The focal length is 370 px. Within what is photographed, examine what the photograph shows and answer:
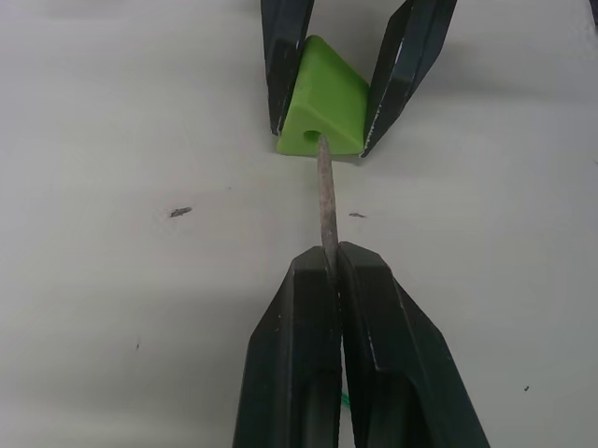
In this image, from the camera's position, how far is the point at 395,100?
0.12 meters

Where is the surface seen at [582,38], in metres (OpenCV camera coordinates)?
(0.124, -0.081, 0.159)

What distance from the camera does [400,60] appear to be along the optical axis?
117mm

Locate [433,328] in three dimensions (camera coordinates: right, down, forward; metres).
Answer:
(0.024, 0.019, 0.066)

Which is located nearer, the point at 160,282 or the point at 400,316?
the point at 400,316

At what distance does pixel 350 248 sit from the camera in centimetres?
8.8

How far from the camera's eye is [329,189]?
0.12m

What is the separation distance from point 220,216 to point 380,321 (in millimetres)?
78

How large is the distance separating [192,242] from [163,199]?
2.1 centimetres

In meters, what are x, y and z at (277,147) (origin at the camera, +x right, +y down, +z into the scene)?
(-0.008, -0.028, 0.137)

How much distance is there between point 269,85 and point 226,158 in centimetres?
3.2

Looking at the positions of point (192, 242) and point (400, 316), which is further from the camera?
point (192, 242)

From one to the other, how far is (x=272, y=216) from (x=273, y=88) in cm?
4.3

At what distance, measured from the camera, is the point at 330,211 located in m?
0.11

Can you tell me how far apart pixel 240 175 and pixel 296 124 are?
2.8 cm

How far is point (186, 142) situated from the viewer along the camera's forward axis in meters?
0.14

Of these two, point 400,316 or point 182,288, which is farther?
point 182,288

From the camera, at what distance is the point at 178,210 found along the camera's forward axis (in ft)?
0.42

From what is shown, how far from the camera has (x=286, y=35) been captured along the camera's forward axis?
4.54 inches

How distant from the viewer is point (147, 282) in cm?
11.7

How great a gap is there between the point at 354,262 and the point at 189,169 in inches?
3.21
